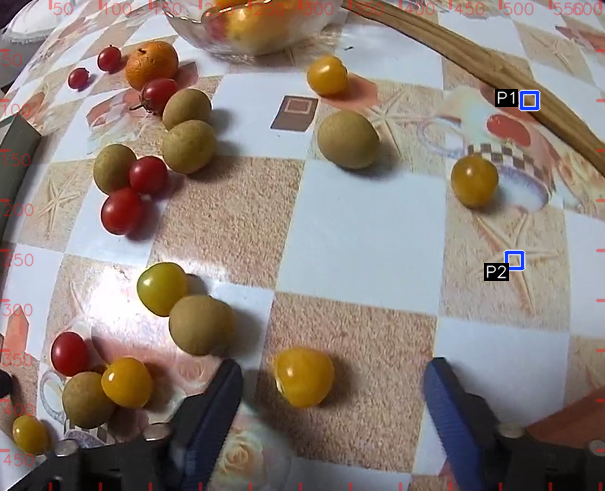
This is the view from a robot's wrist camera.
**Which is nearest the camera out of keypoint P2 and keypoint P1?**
keypoint P2

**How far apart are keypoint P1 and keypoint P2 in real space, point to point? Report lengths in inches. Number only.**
4.0

